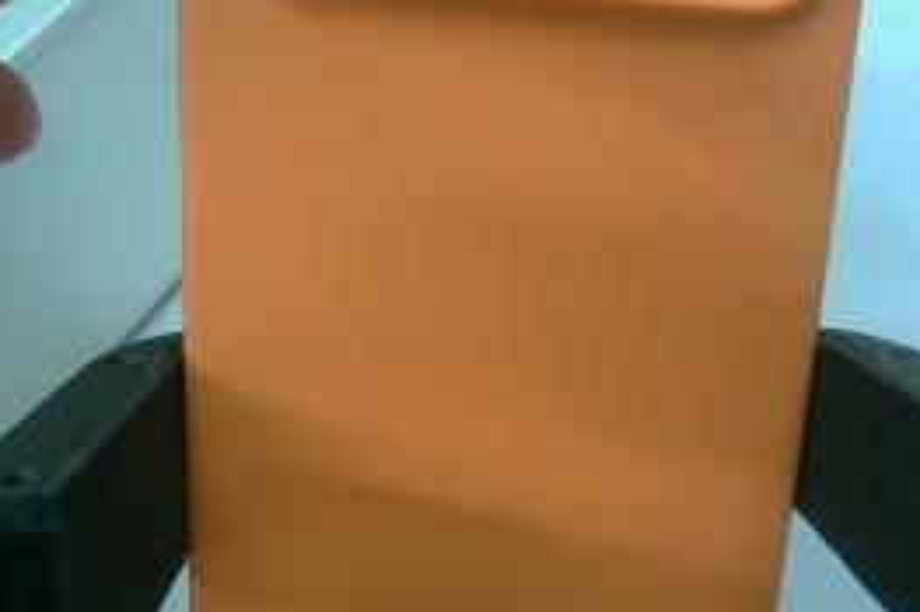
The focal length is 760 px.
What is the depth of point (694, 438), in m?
0.082
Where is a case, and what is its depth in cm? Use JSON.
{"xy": [501, 372], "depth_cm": 8.2}
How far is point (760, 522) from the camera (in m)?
0.083
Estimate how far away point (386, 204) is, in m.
0.081
